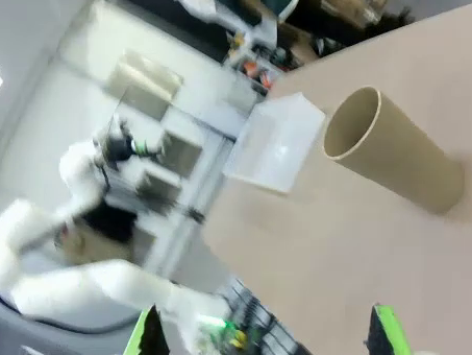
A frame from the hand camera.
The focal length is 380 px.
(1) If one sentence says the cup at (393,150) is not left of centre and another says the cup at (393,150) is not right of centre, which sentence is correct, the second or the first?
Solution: The first
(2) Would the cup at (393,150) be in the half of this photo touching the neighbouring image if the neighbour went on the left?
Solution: No
